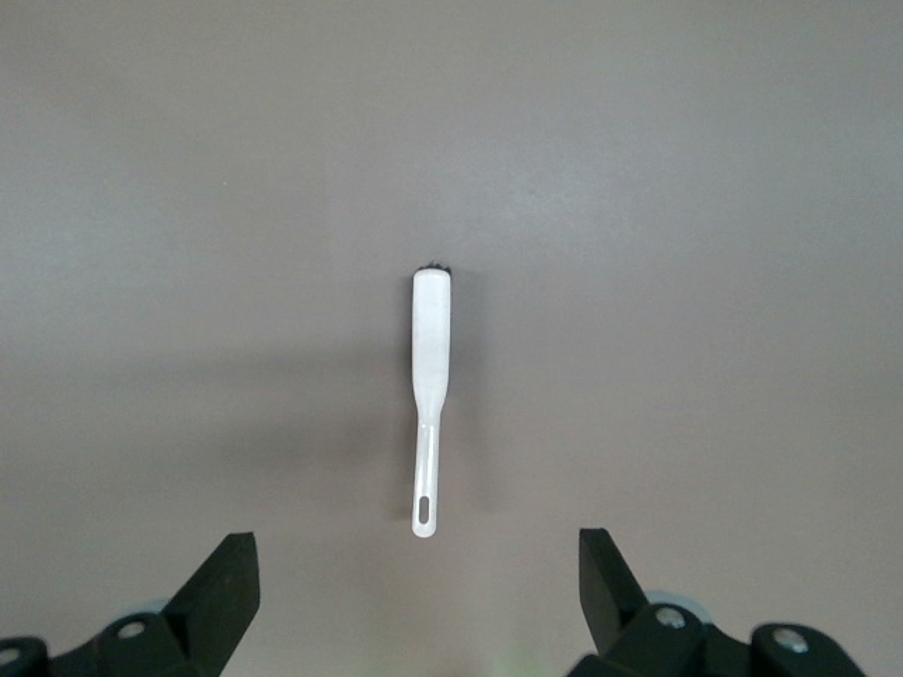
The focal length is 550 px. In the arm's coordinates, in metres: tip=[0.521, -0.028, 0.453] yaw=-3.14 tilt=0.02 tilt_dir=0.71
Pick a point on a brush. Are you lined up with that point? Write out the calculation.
Brush: at (432, 368)
Going straight down, the gripper lands at: (446, 346)
Offset right in the image: about -0.015 m
Offset up in the image: about -0.024 m
Image right, in the arm's axes = (cos(yaw), sin(yaw)) = (cos(-3.14), sin(-3.14)) = (-1.000, -0.002)
Image up, in the arm's axes = (-sin(yaw), cos(yaw)) = (0.002, -1.000)
Move = offset right * image right + offset up * image up = -0.015 * (-1.000, -0.002) + (-0.024) * (0.002, -1.000) = (0.015, 0.024) m
New position = tip + move = (0.521, -0.028) + (0.015, 0.024) = (0.536, -0.004) m
Length of the move = sqrt(0.015^2 + 0.024^2) = 0.028 m
Lined up (within 0.02 m)? 0.028 >= 0.02, so no
